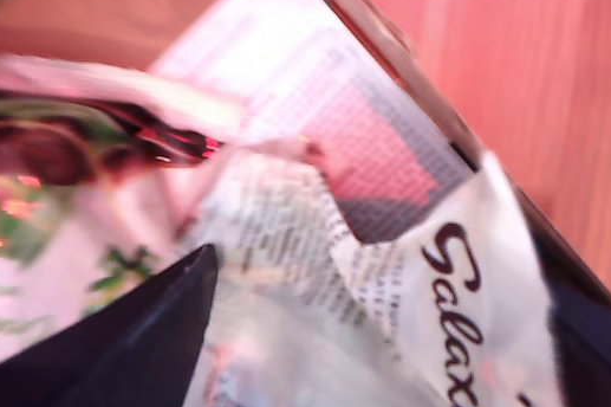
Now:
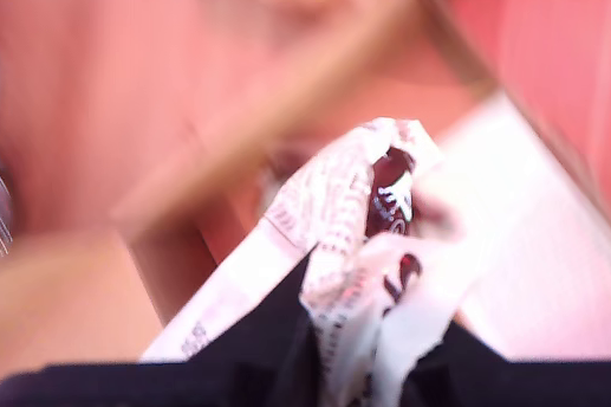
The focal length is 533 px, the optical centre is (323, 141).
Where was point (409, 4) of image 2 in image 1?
out of view
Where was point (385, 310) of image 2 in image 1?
moved
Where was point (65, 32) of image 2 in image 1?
out of view
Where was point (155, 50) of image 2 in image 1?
out of view
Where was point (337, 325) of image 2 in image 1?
moved
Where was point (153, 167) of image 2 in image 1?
out of view
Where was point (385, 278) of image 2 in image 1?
moved
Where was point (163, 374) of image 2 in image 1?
on the gripper
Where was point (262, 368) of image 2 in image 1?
on the gripper
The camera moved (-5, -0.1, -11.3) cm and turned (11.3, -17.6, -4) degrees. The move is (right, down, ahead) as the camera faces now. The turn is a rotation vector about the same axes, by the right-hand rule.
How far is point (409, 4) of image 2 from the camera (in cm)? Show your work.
Match in image 1: out of view, so can't triangulate
Estimated depth ≈ 26.3 cm
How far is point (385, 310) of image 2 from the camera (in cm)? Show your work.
Match in image 1: it moved, so can't triangulate
Estimated depth ≈ 9.4 cm
